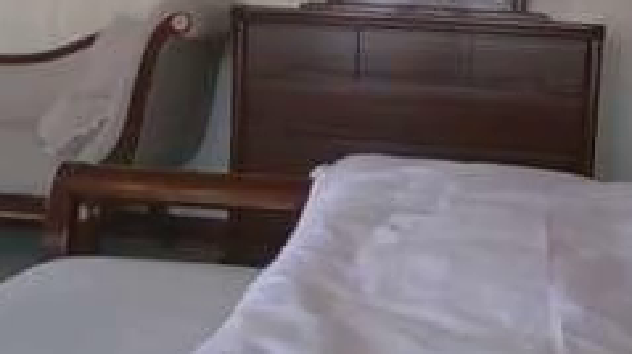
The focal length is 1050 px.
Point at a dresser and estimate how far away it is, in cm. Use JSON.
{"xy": [339, 83], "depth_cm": 323.6}
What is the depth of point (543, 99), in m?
3.195
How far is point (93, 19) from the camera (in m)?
3.754
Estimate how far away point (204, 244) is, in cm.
365.7
